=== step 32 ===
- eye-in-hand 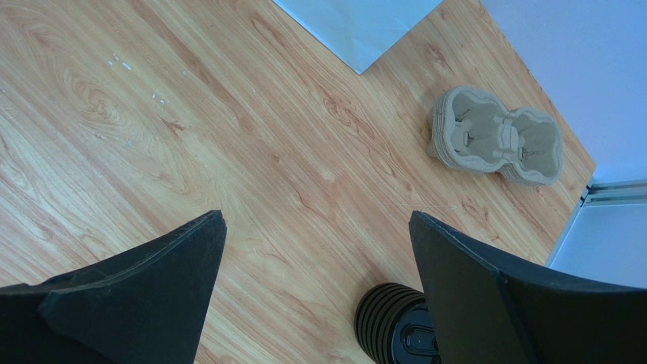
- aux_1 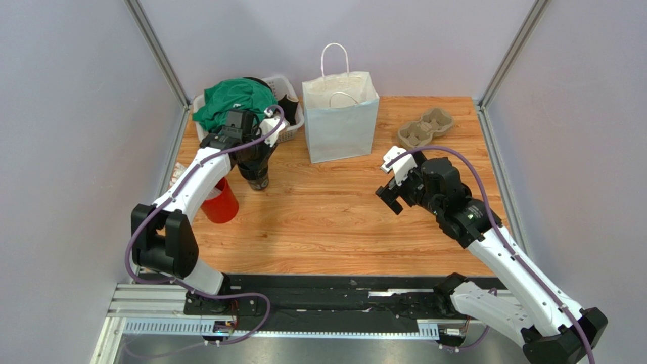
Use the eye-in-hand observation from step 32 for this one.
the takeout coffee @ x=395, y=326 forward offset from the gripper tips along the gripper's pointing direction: 8 millimetres
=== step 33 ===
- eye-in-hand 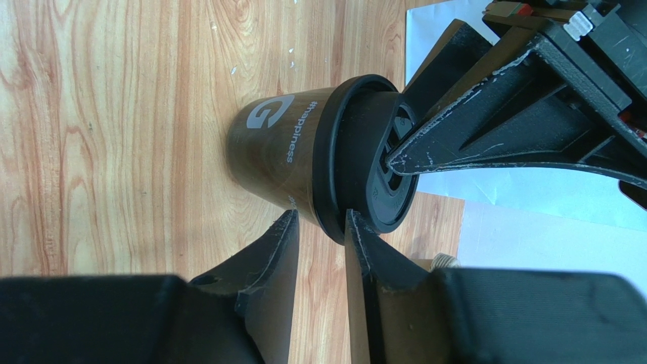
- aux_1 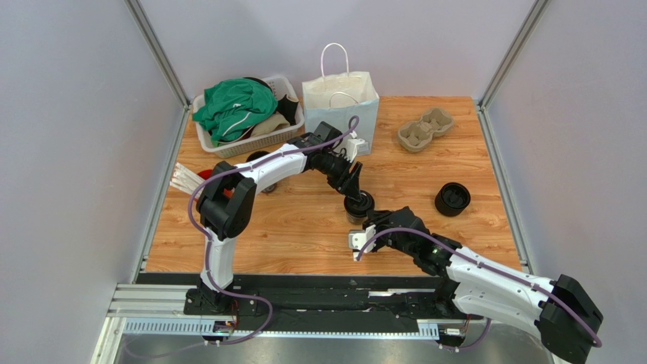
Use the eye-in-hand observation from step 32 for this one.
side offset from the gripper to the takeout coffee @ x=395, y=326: right: 73 millimetres
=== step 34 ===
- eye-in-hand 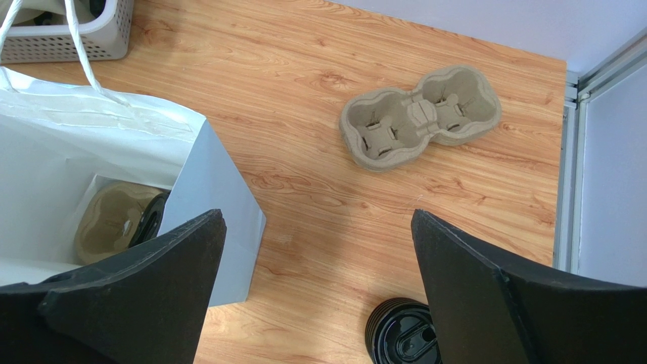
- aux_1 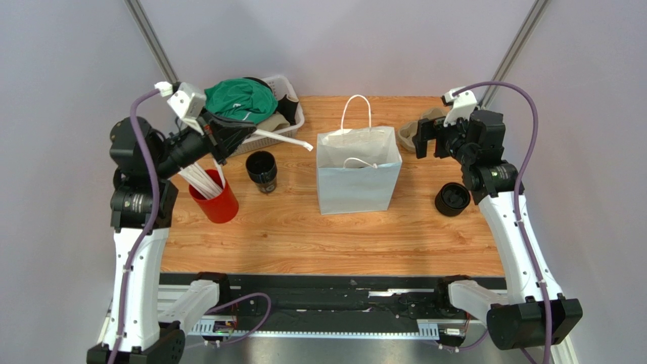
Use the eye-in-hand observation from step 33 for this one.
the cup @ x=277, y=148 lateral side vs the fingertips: left
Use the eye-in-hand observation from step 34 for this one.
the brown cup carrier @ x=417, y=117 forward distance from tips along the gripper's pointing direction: 251 millimetres
